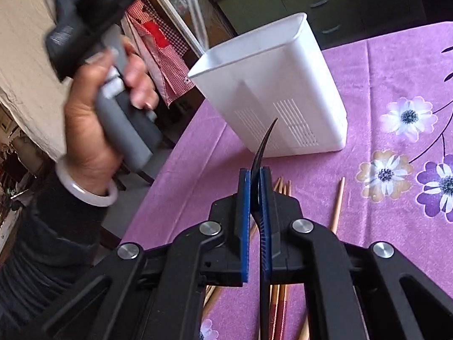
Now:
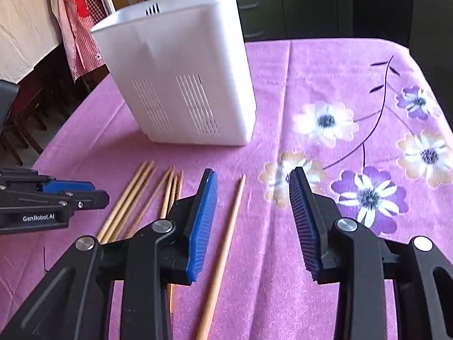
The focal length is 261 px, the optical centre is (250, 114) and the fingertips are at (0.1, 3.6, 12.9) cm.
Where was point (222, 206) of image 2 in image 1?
[327, 206]
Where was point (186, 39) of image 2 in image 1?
[276, 72]
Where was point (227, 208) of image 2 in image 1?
[331, 208]
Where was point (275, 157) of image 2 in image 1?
[368, 157]
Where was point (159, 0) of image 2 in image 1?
[244, 38]
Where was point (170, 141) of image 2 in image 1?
[275, 155]
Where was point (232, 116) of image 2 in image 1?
[327, 126]
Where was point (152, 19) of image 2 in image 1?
[243, 60]
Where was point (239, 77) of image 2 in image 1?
[327, 92]
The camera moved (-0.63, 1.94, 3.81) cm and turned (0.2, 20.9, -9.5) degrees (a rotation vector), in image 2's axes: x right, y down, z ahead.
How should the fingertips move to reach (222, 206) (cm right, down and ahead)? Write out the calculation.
Match in image 1: (327, 206)
Lens distortion: too large to triangulate
Depth by eye ~ 22.7 cm
Right of the camera ~ -2.5 cm
Down from the camera ~ 8.4 cm
Offset = (right, down, depth) - fingertips = (-2.5, 8.4, 22.7) - (0.1, 3.6, 12.9) = (-2.6, 4.8, 9.8) cm
Between the fingers? no
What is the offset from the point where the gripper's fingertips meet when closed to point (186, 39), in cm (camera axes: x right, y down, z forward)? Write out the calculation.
Match in image 1: (276, 72)
Lens distortion: too large to triangulate
Depth by eye ~ 19.9 cm
Right of the camera ~ -5.1 cm
Down from the camera ~ -6.0 cm
Offset = (right, down, depth) - fingertips = (-5.1, -6.0, 19.9) - (0.1, 3.6, 12.9) = (-5.2, -9.6, 7.0) cm
Between the fingers? no
